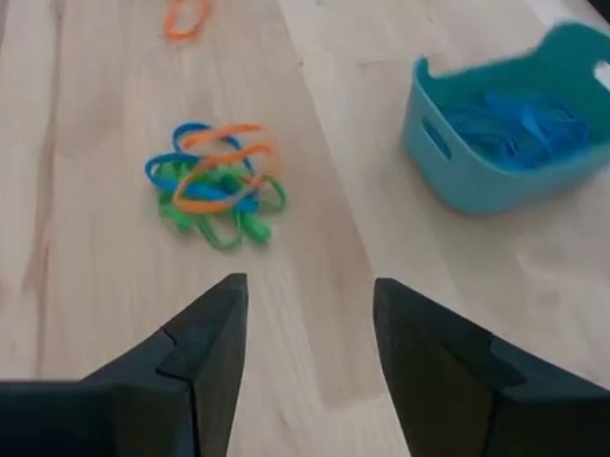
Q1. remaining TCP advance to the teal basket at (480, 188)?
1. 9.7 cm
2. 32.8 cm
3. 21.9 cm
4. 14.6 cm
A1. 4. 14.6 cm

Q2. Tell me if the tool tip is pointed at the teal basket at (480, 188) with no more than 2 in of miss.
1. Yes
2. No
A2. 2. No

